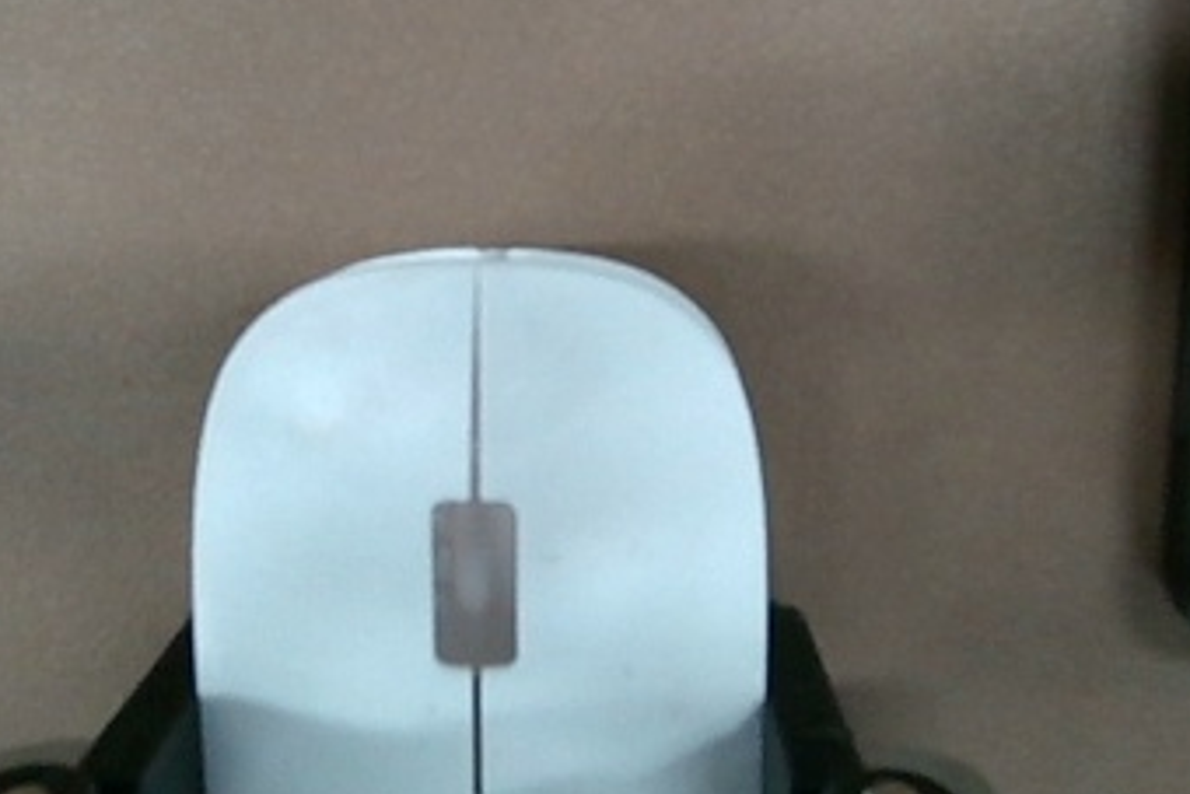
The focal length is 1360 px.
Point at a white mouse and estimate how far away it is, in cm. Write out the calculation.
Location: (481, 557)
Endpoints: (197, 643), (764, 643)
Apparent size = 764 - 197 = 567 px
True size ~ 5.5 cm
Depth = focal length * true size / apparent size = 1360 * 5.5 / 567 = 13.2 cm
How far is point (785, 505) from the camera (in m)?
0.150
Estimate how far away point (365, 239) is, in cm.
14.9
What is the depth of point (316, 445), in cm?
12.9
